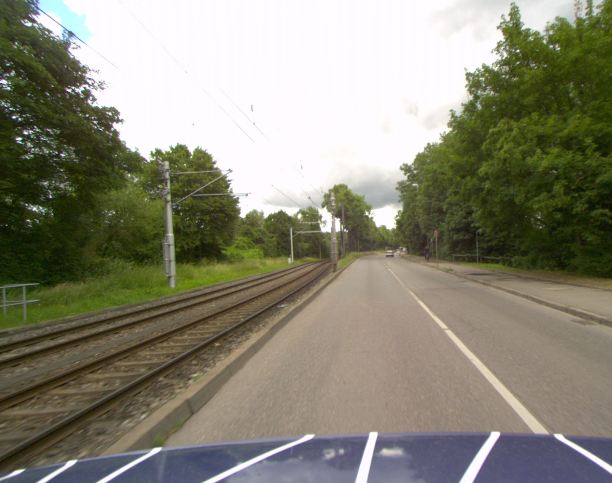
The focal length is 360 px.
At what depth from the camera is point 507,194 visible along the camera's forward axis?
14350 millimetres

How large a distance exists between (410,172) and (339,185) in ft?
67.2

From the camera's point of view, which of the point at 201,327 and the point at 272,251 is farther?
the point at 272,251

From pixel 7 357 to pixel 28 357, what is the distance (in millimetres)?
462

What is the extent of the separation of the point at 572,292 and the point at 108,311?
1661 cm

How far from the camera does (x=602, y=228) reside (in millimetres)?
12149

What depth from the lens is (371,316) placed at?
9544 millimetres

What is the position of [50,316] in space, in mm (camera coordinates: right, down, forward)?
(-7933, 2429, 13374)

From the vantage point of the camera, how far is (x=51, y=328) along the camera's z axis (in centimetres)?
1197

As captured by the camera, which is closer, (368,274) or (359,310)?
(359,310)

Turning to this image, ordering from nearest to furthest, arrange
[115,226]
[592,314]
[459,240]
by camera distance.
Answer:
[592,314]
[115,226]
[459,240]

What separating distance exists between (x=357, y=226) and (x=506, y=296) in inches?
2343

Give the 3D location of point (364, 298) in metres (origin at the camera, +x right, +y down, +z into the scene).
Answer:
(2.14, 2.00, 12.37)

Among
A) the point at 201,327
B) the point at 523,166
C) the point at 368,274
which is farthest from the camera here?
the point at 368,274

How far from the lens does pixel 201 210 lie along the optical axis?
122 feet

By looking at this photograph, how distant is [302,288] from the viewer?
21.0 m

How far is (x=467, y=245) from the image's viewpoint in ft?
109

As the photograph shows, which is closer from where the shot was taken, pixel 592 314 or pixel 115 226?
pixel 592 314

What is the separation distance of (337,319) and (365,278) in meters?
12.9

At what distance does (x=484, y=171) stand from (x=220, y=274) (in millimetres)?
23338

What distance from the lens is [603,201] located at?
11.0 metres

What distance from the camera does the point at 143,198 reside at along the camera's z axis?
29.7m

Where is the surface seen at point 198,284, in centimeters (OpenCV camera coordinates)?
(-626, 265, 2390)
